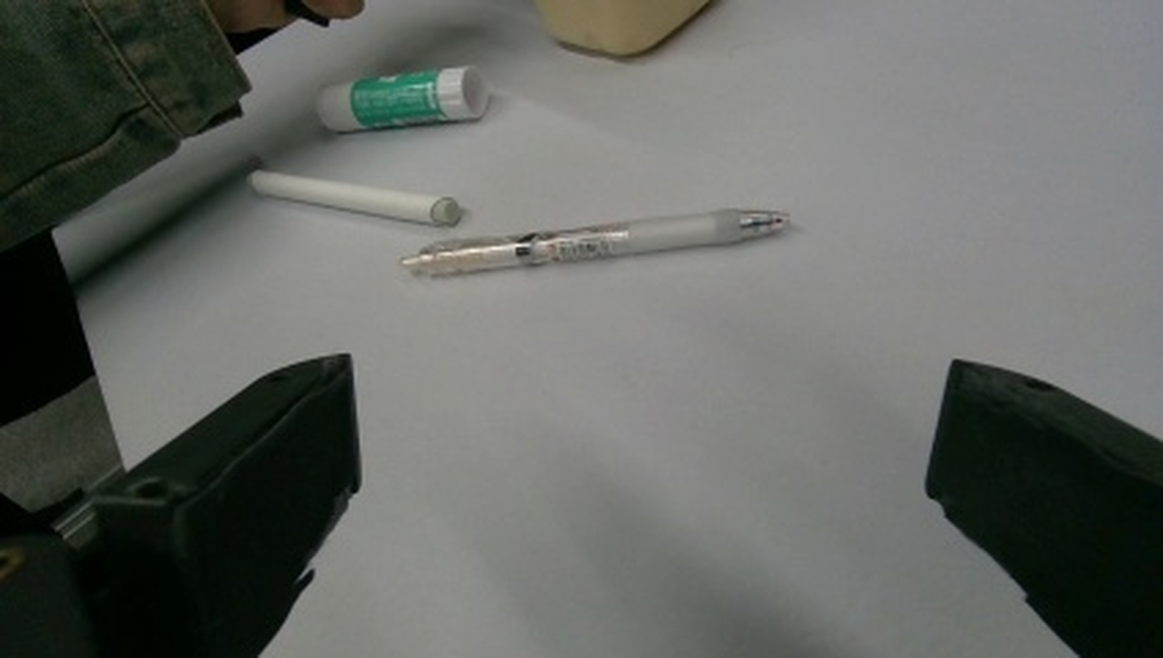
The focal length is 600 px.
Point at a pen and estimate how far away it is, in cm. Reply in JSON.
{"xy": [725, 226], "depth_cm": 20.0}
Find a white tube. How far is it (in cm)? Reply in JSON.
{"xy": [404, 206], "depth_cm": 26.0}
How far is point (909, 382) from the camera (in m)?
0.155
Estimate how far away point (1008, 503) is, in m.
0.065
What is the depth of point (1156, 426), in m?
0.132
